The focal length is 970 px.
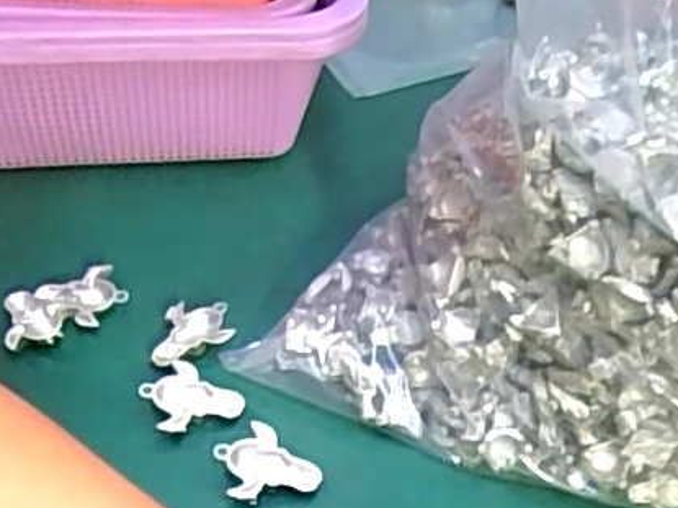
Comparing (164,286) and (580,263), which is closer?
(580,263)

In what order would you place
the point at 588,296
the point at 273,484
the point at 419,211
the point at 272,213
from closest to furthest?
the point at 588,296
the point at 273,484
the point at 419,211
the point at 272,213

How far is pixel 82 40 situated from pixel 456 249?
170 mm

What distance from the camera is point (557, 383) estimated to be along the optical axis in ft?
1.03

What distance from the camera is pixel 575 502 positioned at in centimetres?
33.6

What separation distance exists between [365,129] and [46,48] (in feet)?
0.61

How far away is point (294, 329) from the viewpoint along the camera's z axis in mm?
378

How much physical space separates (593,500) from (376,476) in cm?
7.5

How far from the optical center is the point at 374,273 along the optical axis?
0.39 m

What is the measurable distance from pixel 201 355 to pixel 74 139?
0.13 meters

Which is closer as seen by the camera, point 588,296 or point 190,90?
point 588,296

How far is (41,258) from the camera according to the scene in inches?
15.95

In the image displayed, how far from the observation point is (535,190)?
1.000ft

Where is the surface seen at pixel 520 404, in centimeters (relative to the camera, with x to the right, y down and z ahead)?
(6.2, 5.1, 32.9)

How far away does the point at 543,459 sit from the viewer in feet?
1.09

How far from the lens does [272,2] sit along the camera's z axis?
41.1 centimetres

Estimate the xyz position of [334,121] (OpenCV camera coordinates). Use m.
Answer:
(-0.003, -0.070, 0.513)

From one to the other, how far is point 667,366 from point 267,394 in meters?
0.15

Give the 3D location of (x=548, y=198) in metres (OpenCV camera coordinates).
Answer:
(0.065, -0.017, 0.300)

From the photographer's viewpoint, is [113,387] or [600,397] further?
[113,387]

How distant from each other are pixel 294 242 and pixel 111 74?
108mm

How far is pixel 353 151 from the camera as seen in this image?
1.632 feet

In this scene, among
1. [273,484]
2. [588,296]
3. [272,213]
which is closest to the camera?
[588,296]
